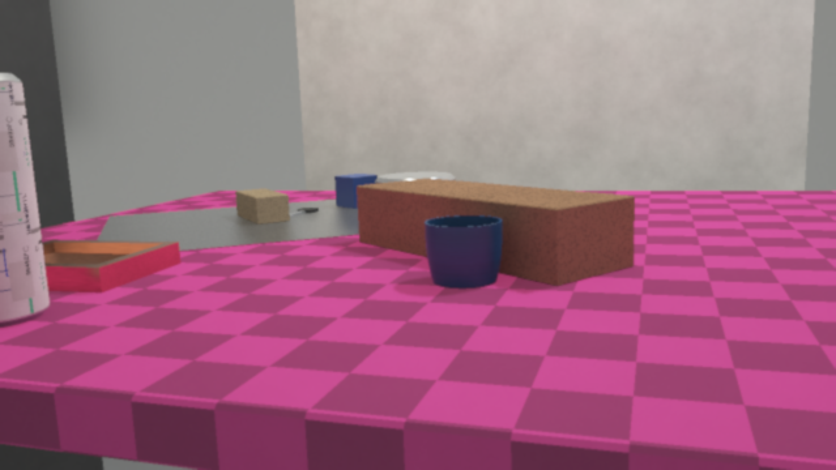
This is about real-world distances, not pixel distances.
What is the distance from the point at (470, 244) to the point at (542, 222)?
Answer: 4.6 cm.
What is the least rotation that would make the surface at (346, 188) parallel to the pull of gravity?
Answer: 0°.
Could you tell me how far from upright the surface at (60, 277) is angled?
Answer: 0°.
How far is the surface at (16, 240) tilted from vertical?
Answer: 0°.
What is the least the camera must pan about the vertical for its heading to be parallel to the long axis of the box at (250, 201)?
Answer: 28°.
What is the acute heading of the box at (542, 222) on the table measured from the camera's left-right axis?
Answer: 52°.
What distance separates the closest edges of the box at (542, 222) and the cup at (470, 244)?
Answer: 0.5 cm.
